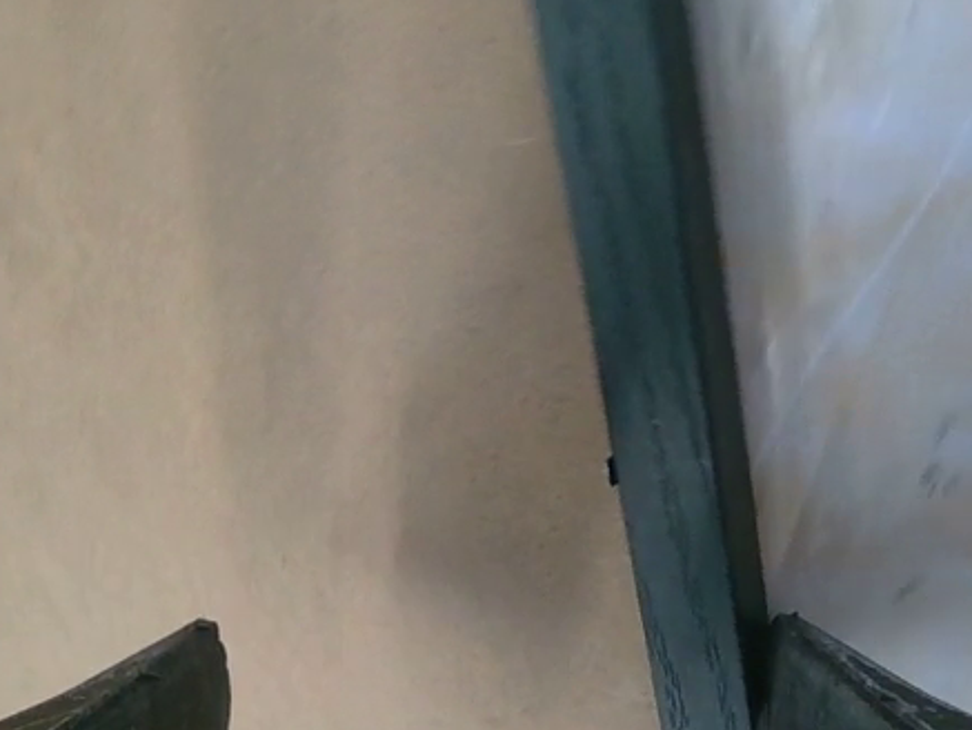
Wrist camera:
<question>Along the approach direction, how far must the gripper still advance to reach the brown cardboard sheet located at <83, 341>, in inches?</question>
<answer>2.6 in</answer>
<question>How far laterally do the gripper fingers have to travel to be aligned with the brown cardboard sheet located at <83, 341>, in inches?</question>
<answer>3.2 in left</answer>
